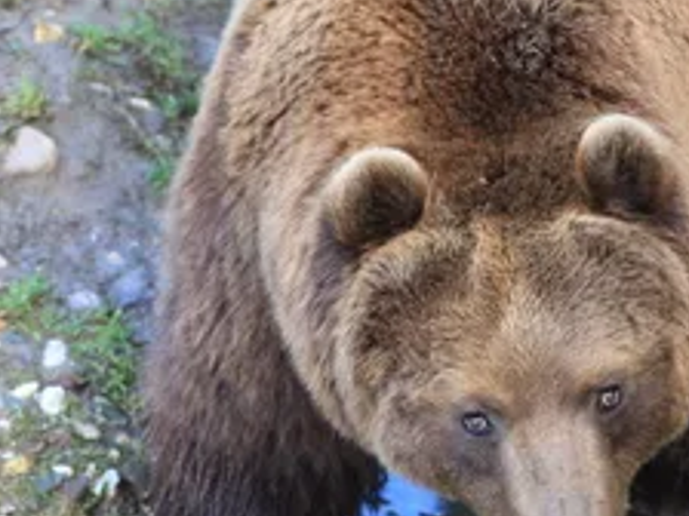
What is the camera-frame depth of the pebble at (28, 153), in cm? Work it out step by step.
Edges: (2, 155), (58, 155)
Real span across the view ≈ 17.8 cm
Span in pixels = 58 − 2 = 56 px
Focal length ≈ 2280 px
Distance = focal length × real span ÷ span in pixels = 2280 × 17.8 ÷ 56 = 724.7 cm
